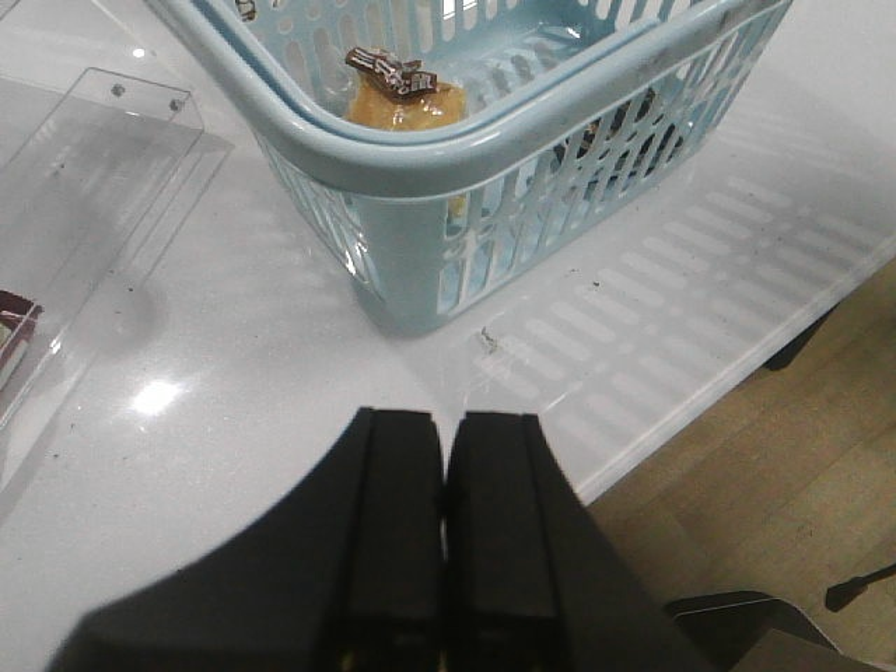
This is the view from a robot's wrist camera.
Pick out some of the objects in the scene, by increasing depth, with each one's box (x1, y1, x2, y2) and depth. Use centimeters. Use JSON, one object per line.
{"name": "light blue plastic basket", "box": [146, 0, 791, 332], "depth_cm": 24.5}
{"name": "wrapped snack", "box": [0, 291, 41, 389], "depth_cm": 37.8}
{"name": "wrapped snack", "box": [346, 48, 466, 217], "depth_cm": 41.4}
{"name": "clear plastic box", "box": [0, 69, 203, 490], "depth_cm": 45.7}

